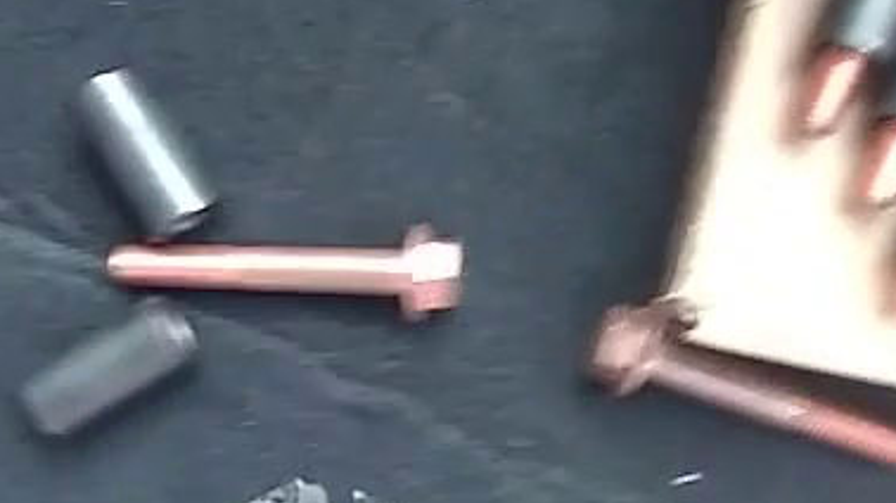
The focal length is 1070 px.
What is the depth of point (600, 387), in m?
0.244
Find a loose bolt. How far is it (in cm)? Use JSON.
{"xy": [285, 266], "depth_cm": 23.4}
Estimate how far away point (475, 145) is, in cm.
24.0
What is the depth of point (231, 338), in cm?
24.8
